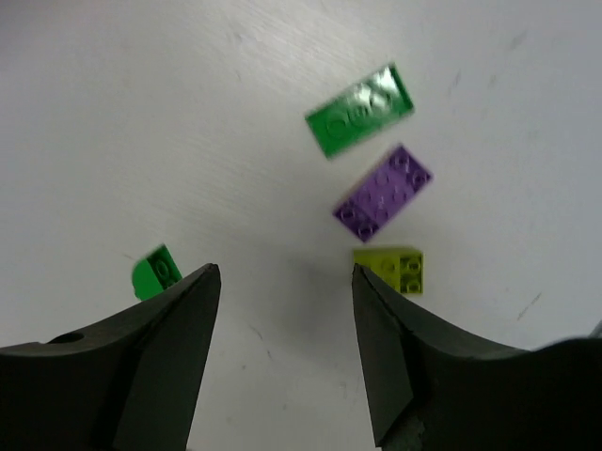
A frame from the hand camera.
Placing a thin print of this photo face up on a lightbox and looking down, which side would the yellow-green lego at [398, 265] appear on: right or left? right
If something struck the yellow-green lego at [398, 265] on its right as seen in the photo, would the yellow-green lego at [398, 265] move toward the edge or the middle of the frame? the middle
